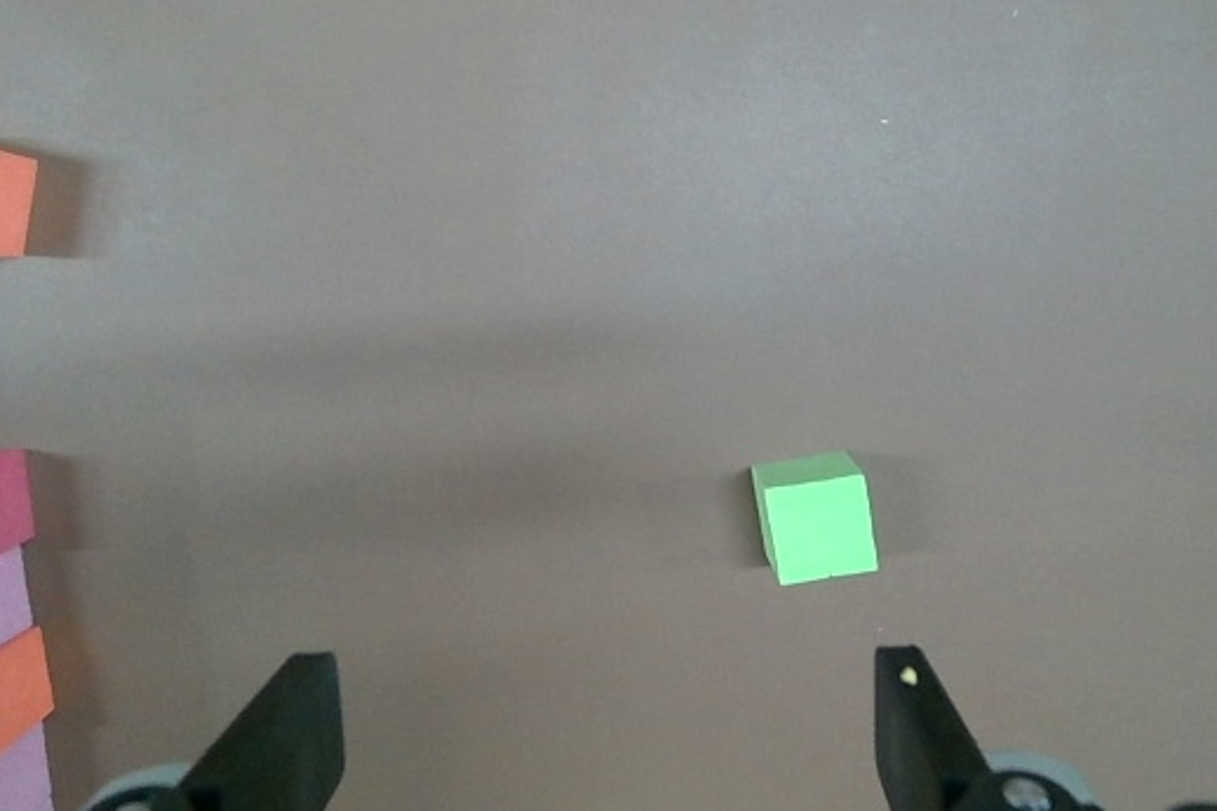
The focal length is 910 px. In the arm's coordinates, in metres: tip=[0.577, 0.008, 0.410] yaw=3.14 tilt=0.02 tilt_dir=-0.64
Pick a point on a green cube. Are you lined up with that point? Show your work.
Green cube: at (814, 497)
Spot straight below the gripper: (659, 357)
Gap right in the image: about 0.090 m
Gap up in the image: about -0.075 m
Image right, in the arm's axes = (cos(yaw), sin(yaw)) = (cos(3.14), sin(3.14)) = (-1.000, 0.002)
Image up, in the arm's axes = (-sin(yaw), cos(yaw)) = (-0.002, -1.000)
Move = gap right * image right + gap up * image up = 0.090 * (-1.000, 0.002) + (-0.075) * (-0.002, -1.000) = (-0.090, 0.075) m
Goal = tip + move = (0.577, 0.008) + (-0.090, 0.075) = (0.487, 0.083) m
Distance to move = sqrt((-0.090)^2 + 0.075^2) = 0.117 m
Lined up (within 0.02 m)? 0.117 >= 0.02, so no
